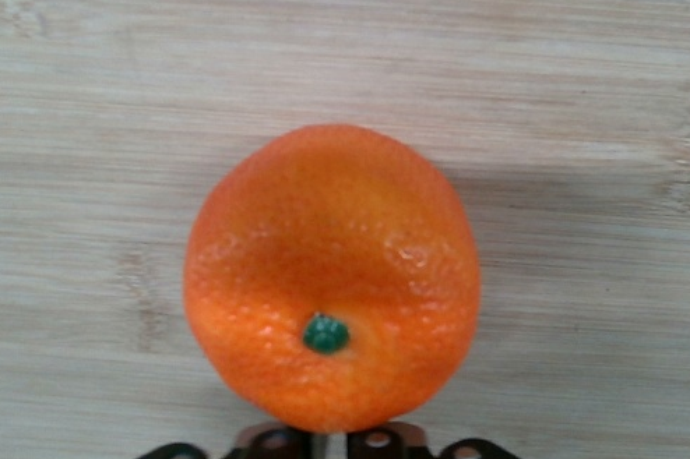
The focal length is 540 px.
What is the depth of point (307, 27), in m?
0.14
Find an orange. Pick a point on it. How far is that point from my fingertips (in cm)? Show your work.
Where the fingertips would meet: pixel (340, 425), depth: about 16.4 cm
Orange: pixel (331, 264), depth: about 10.4 cm
Forward = object depth - fingertip depth = 10.4 - 16.4 = -6.0 cm
Right of the fingertips: about 0.2 cm
Down from the fingertips: about -5.4 cm
Total distance = sqrt(forward^2 + right^2 + down^2) = sqrt((-6.0)^2 + 0.2^2 + (-5.4)^2) = 8.1 cm
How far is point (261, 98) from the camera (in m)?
0.15
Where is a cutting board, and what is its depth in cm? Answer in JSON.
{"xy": [608, 83], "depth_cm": 14.2}
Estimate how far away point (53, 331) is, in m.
0.17
